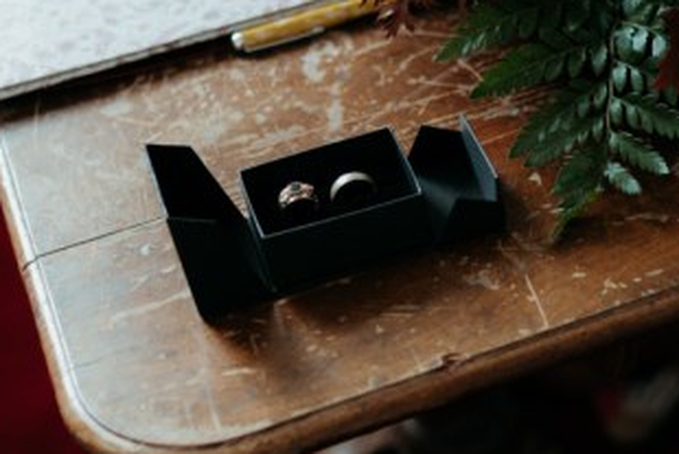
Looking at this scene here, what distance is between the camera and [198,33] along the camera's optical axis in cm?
92

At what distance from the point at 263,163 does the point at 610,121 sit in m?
0.21

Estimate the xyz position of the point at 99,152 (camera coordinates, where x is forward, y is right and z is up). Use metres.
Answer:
(0.86, -0.16, 0.05)

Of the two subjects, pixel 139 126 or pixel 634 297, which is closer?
pixel 634 297

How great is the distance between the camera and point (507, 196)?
2.58 feet

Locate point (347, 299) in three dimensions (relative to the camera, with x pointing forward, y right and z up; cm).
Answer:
(75, 0, -4)

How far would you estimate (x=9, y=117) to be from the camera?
35.4 inches

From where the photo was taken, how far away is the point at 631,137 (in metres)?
0.77

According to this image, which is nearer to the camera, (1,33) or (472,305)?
(472,305)

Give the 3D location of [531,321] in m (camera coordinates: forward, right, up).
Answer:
(0.72, 0.11, -0.05)

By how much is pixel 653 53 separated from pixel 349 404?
0.28 m

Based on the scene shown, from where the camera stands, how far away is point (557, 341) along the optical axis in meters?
0.71

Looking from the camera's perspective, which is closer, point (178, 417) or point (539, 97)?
point (178, 417)

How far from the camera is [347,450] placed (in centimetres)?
132

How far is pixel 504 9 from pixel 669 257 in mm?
187

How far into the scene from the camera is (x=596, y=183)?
0.75 metres

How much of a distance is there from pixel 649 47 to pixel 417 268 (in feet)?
0.64

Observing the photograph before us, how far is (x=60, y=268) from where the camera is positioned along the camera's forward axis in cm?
80

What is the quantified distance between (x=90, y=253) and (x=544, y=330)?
0.28 meters

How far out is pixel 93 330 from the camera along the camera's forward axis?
76cm

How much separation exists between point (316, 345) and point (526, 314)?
4.7 inches
